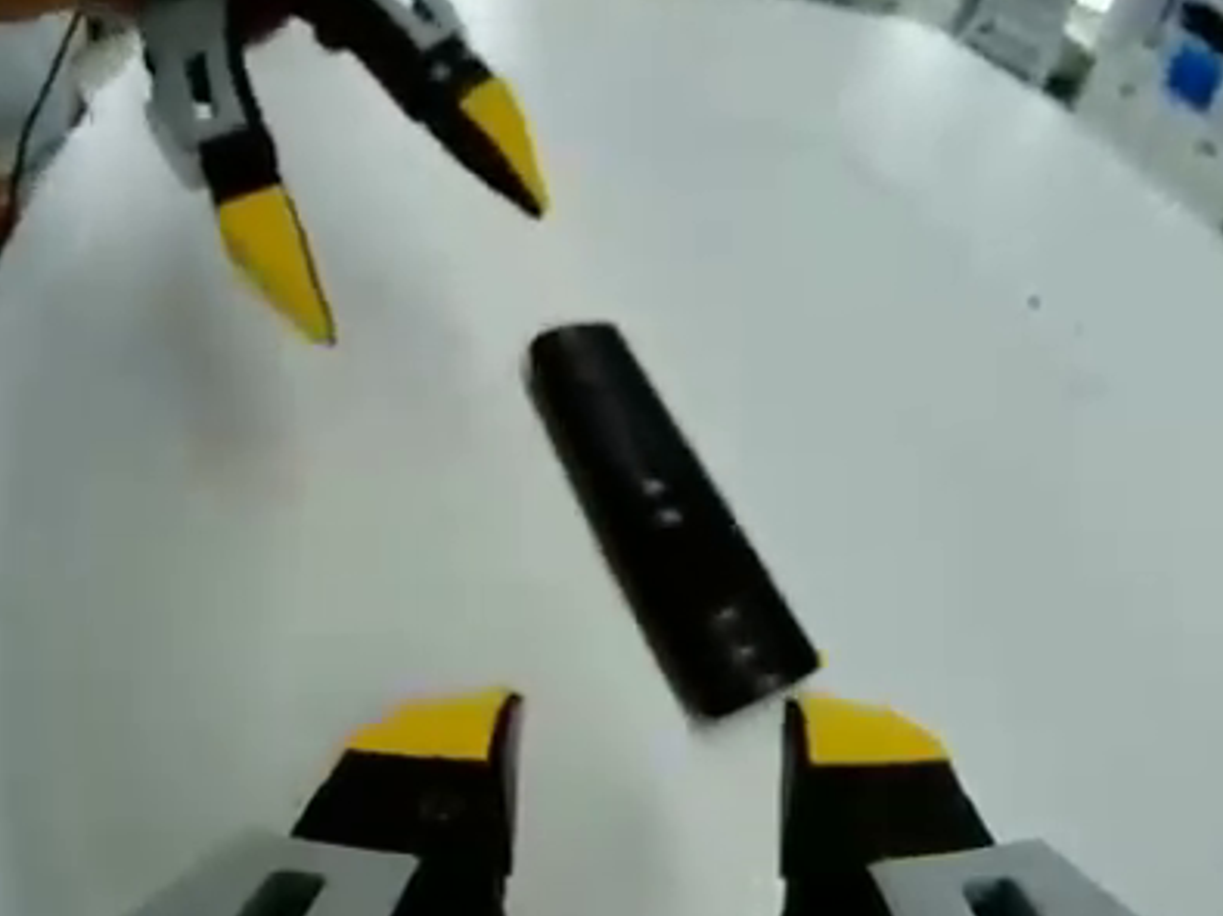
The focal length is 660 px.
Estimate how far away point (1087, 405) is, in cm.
30.0
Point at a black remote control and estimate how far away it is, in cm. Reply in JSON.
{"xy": [731, 644], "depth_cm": 17.8}
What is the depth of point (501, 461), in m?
0.224
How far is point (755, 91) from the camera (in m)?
0.515
